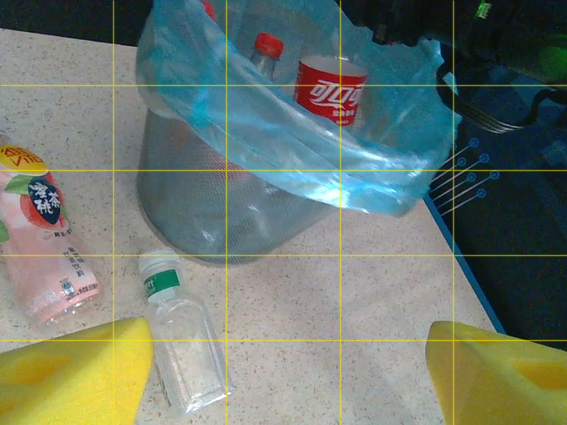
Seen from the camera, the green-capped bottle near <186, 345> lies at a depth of 319mm.
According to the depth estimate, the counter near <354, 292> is 517mm from the camera.
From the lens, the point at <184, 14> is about 186mm away.
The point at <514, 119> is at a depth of 606mm.
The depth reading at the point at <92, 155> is 421mm.
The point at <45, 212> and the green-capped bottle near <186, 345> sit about 180mm from each other.
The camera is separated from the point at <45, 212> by 315mm.
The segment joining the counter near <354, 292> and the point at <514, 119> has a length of 425mm.
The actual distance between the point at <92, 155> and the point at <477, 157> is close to 660mm.
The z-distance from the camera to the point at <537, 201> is 595mm.
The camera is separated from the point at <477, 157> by 666mm.
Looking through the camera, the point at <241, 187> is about 289mm away.
